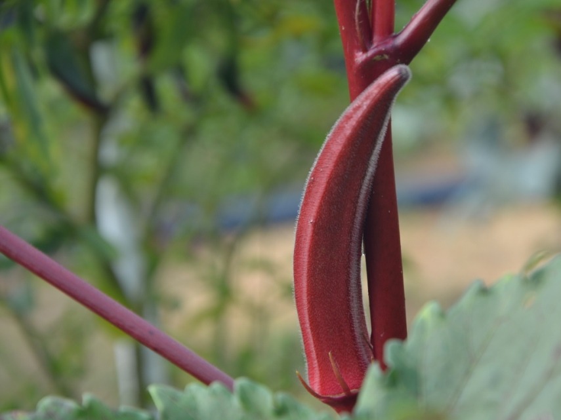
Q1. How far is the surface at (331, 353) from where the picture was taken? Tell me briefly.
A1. About 40.9cm.

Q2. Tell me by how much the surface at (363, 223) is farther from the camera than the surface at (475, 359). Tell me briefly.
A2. Something like 7.1cm.

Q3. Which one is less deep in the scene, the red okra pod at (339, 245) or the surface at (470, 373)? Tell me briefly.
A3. Closer: the surface at (470, 373)

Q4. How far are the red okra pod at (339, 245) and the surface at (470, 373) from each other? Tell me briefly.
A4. About 8.9cm, straight-line.

